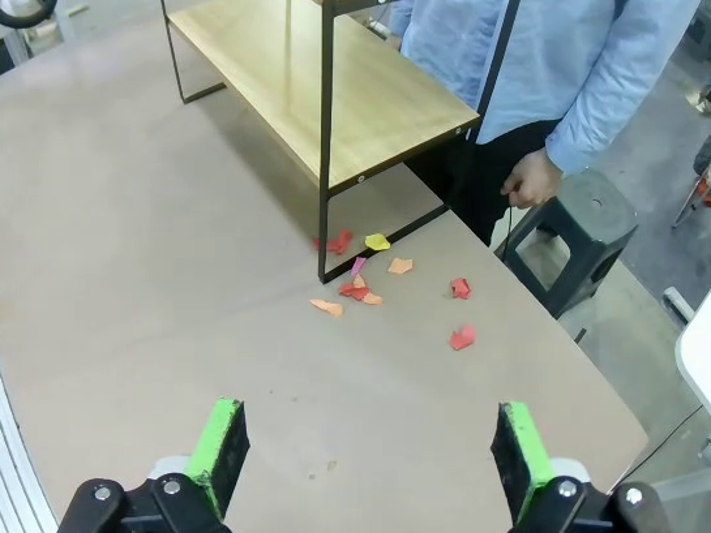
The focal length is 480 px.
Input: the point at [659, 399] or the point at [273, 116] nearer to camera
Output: the point at [273, 116]
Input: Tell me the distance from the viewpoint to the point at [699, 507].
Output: 99.2 cm
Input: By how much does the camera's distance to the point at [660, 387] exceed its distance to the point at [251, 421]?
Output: 73.9 cm
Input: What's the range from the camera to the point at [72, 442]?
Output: 45.0 cm
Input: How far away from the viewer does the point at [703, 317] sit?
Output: 47.6 cm
